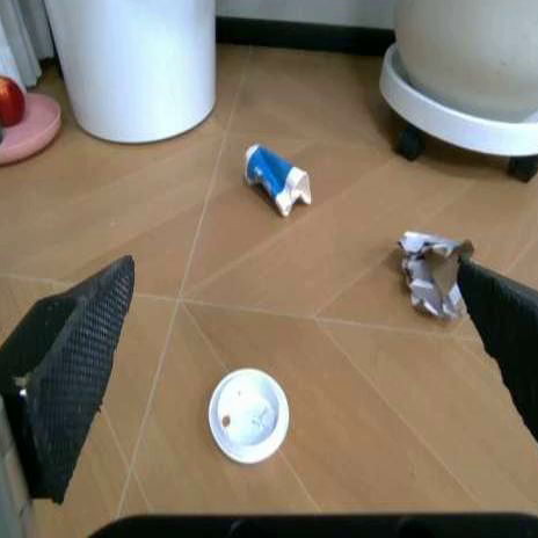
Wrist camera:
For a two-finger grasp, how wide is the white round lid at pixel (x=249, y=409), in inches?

3.8in

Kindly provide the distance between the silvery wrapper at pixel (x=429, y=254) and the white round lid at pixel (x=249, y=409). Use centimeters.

31.2cm

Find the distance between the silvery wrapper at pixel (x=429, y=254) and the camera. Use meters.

0.543m

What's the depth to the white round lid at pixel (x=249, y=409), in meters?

0.453m

